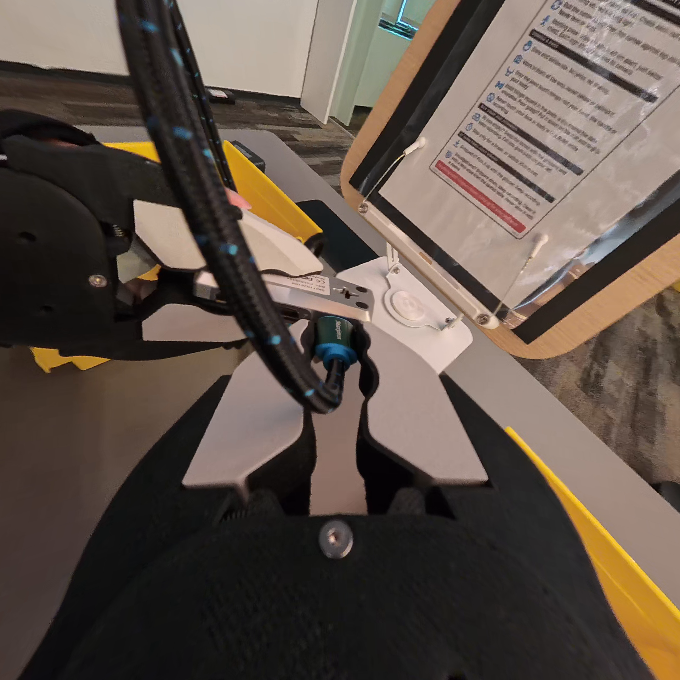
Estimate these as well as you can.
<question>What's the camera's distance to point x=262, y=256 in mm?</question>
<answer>It's about 142mm away.</answer>
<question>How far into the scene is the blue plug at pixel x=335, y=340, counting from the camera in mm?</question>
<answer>123mm or so.</answer>
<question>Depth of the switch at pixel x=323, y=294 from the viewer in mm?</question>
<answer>Around 152mm.</answer>
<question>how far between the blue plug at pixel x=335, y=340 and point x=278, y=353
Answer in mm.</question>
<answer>The distance is about 64mm.</answer>
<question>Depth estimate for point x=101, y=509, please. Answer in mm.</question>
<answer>Maybe 225mm.</answer>
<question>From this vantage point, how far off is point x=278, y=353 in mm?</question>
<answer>60mm, roughly.</answer>
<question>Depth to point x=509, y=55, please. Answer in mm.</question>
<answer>Roughly 260mm from the viewpoint.</answer>
